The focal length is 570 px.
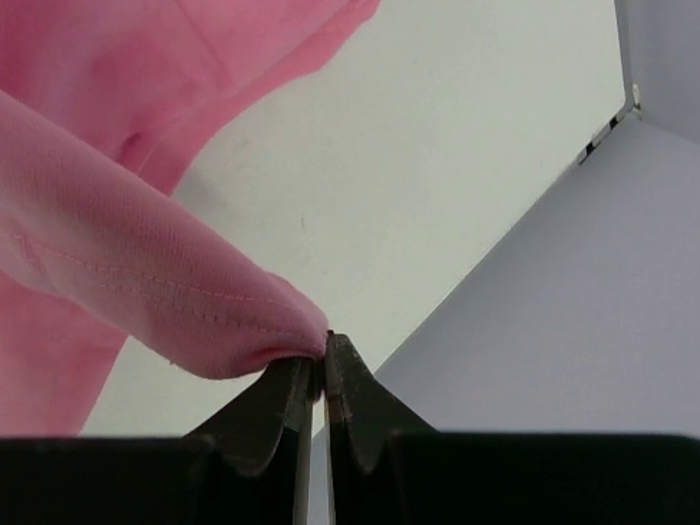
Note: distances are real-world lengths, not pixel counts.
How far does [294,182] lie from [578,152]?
26.8 cm

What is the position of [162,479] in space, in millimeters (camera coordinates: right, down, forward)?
(-11, 12, 31)

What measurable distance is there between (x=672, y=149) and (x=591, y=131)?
9.7 centimetres

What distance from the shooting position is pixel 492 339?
0.487 metres

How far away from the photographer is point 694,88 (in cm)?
43.3

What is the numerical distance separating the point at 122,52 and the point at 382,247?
207mm

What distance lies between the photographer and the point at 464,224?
0.411 m

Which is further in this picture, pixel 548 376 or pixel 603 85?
pixel 548 376

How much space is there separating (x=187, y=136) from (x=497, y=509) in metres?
0.231

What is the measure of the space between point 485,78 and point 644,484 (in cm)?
33.4

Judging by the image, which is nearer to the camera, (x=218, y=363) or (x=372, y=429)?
(x=372, y=429)

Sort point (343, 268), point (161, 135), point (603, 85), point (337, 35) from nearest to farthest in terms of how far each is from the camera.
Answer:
point (161, 135) → point (337, 35) → point (343, 268) → point (603, 85)

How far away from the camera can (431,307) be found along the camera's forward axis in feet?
1.479

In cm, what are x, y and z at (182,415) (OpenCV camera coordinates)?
(-10.2, 9.3, 33.8)

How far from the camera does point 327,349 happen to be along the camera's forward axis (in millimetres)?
123

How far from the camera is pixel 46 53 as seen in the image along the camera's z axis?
0.618ft

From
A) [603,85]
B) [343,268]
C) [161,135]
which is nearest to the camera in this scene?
[161,135]

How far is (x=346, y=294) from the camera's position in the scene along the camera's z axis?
37.2cm

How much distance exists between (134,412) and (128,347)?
0.052 meters

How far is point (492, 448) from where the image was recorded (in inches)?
1.30

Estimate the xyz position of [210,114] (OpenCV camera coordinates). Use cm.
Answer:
(-6.0, -6.3, 23.7)

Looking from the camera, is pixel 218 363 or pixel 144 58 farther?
pixel 144 58

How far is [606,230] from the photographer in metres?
0.488
